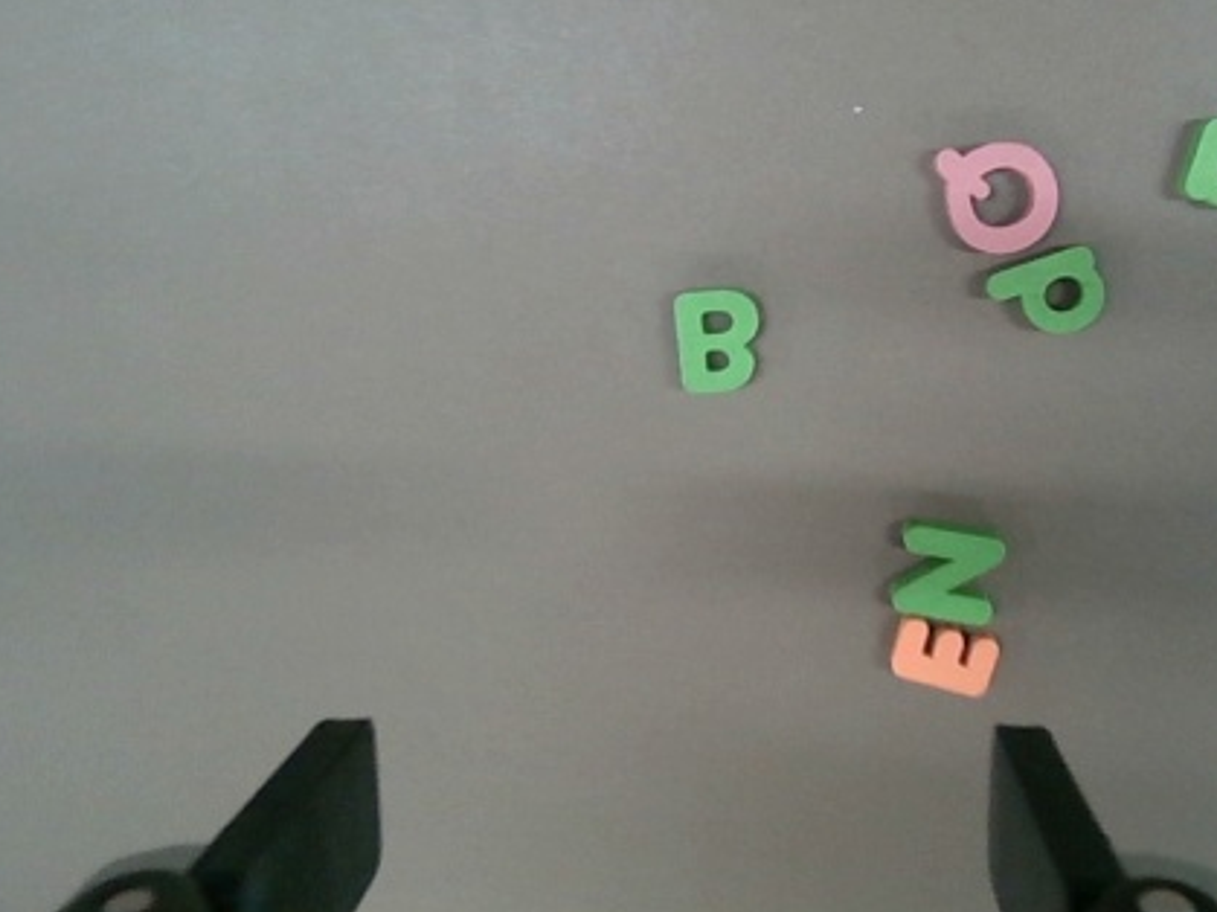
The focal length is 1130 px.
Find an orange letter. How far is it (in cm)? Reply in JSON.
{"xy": [927, 660], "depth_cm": 36.2}
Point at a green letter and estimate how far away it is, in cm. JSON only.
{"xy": [715, 349], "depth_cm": 35.2}
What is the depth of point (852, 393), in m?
0.353
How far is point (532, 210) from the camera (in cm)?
34.5
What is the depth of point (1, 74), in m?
0.343
